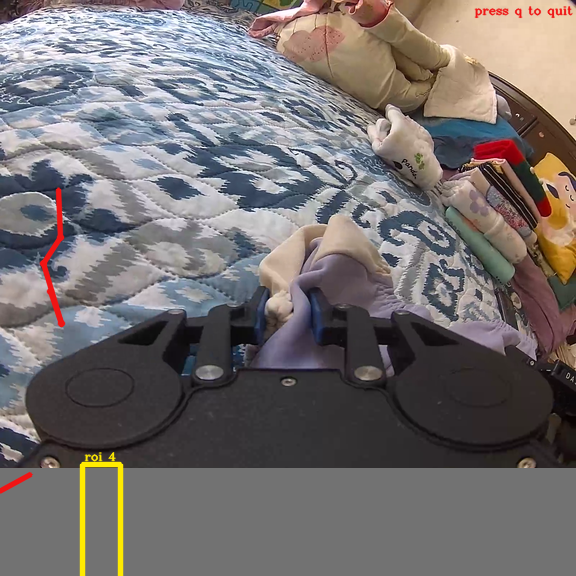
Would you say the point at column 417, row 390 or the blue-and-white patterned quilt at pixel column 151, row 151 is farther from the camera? the blue-and-white patterned quilt at pixel column 151, row 151
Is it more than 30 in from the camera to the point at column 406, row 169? no
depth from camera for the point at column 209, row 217 7.3 in
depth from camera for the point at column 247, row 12 45.6 in
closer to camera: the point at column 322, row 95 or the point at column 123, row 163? the point at column 123, row 163
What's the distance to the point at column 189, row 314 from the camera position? 5.3 in
